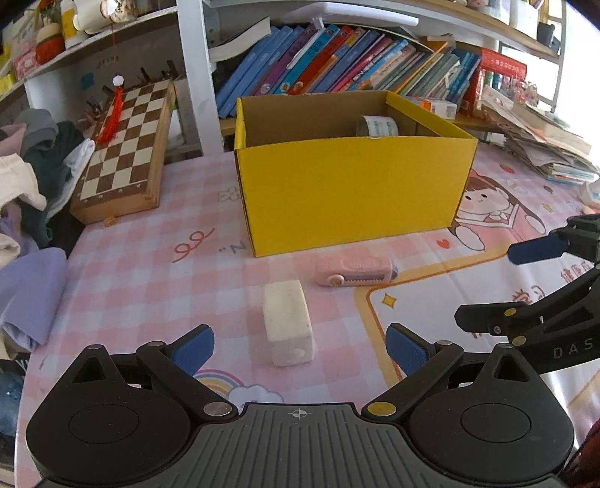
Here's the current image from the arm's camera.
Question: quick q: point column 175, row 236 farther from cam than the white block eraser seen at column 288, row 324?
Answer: yes

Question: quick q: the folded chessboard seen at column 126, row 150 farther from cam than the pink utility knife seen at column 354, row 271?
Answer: yes

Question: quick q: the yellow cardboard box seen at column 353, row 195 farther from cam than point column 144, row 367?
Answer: yes

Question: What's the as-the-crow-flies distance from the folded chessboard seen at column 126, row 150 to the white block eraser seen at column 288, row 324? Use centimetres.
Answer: They're about 36.6 cm apart.

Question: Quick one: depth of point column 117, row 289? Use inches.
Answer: 10.0 in.

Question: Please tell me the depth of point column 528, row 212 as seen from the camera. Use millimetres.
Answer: It's 336 mm away.

